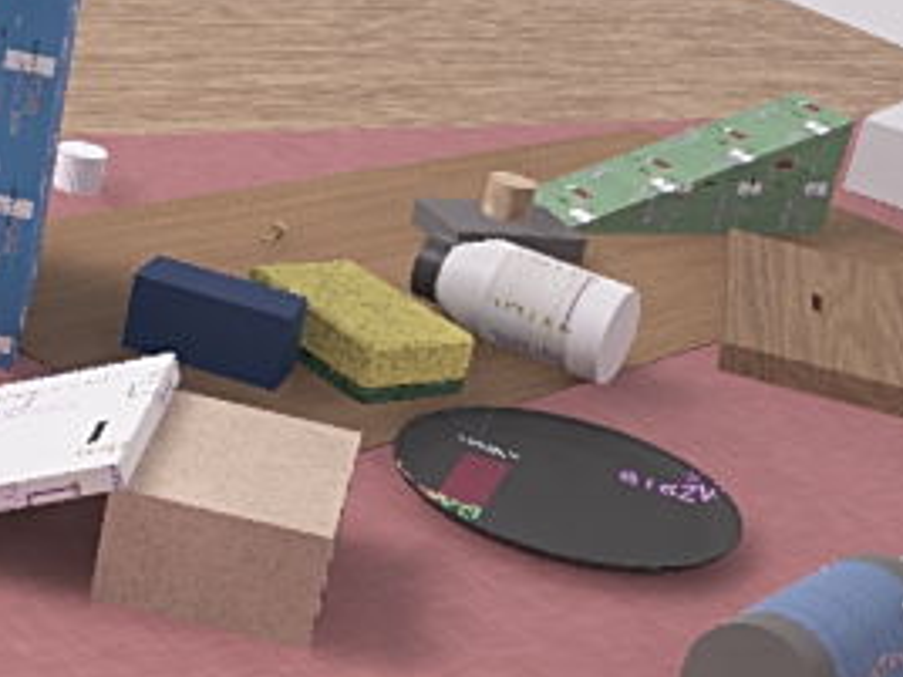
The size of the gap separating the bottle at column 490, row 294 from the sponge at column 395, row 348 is 31 mm.
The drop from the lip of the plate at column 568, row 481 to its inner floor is 8 mm.
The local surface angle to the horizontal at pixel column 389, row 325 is 1°.
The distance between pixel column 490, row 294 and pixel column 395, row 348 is 94 mm.
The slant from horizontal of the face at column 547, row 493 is 0°.
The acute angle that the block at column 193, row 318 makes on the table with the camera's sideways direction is 12°.
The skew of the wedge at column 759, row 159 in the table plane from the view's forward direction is 50°.
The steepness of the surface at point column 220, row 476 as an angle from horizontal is 0°.
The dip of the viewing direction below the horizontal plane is 19°.
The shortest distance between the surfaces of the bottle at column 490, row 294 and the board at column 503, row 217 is 80 mm.
